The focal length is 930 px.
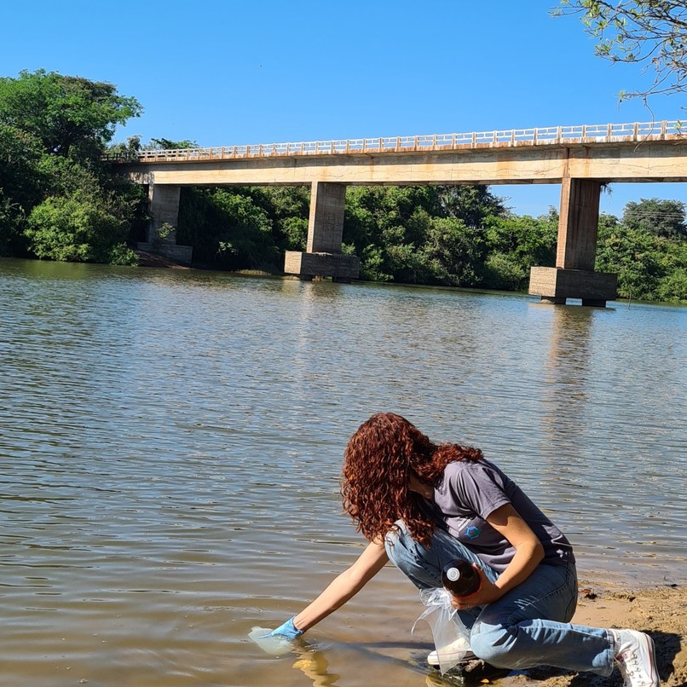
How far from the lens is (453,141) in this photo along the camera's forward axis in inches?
1953

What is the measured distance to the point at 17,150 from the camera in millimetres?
59558

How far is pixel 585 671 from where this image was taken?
12.1 ft

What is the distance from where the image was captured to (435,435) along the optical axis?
9.27m

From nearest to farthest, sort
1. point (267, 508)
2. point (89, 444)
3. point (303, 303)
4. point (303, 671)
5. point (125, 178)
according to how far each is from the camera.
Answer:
point (303, 671) < point (267, 508) < point (89, 444) < point (303, 303) < point (125, 178)

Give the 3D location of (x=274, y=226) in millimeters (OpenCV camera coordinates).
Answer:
(-5555, -9373, 74447)

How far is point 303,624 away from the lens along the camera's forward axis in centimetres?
401

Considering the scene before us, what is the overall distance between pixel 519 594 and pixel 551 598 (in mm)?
149

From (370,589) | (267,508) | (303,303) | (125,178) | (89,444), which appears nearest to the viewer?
(370,589)

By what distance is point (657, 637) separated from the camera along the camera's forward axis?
4.16m

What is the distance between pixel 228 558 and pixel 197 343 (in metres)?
11.4

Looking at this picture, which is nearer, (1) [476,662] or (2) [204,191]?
(1) [476,662]

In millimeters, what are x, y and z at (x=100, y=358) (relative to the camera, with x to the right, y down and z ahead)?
(-3427, 211, 13084)

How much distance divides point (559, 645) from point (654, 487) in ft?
14.8

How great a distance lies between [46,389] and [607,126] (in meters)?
38.8

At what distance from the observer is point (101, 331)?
1665 cm

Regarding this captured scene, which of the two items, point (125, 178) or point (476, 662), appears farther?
point (125, 178)

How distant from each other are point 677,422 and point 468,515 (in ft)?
28.1

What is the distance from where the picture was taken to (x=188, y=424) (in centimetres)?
877

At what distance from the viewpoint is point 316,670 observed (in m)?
3.88

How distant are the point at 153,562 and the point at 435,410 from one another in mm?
6349

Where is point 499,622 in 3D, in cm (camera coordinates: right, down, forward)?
(61, 109, 358)

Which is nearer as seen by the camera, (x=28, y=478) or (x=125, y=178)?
(x=28, y=478)
